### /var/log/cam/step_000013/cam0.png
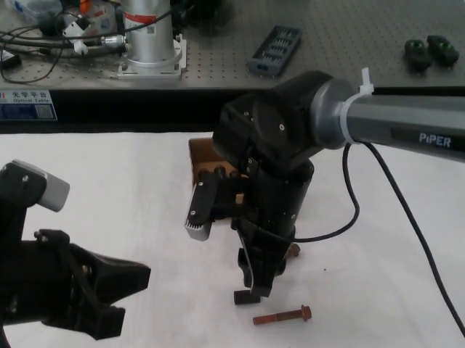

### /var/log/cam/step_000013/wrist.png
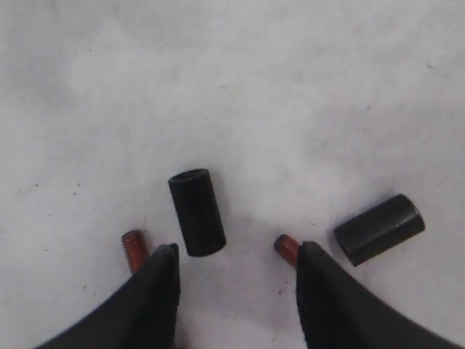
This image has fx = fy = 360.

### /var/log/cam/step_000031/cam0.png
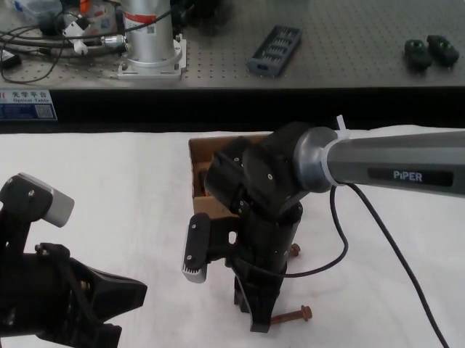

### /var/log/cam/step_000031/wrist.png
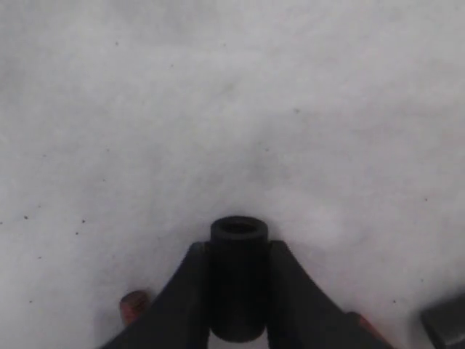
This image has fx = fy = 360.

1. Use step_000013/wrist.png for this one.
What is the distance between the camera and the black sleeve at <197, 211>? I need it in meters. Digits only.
0.148
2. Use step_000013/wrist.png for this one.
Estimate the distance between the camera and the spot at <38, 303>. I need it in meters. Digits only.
0.178
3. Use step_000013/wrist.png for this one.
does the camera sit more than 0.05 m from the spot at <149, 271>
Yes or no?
Yes.
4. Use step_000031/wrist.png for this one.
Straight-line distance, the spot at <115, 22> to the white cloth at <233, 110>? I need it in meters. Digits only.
0.042
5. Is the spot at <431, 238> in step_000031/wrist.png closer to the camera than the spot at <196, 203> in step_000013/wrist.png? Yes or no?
Yes.
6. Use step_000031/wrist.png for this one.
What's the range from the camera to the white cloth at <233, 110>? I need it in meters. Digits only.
0.109
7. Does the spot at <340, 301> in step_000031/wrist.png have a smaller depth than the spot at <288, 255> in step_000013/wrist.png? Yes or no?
Yes.
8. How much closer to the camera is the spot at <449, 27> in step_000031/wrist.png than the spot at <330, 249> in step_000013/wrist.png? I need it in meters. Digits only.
0.071
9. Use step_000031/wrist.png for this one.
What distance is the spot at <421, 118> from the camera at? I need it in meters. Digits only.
0.109
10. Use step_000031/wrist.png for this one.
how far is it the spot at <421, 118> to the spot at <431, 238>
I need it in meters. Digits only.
0.041
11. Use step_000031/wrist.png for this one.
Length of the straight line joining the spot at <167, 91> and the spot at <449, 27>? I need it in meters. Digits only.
0.084
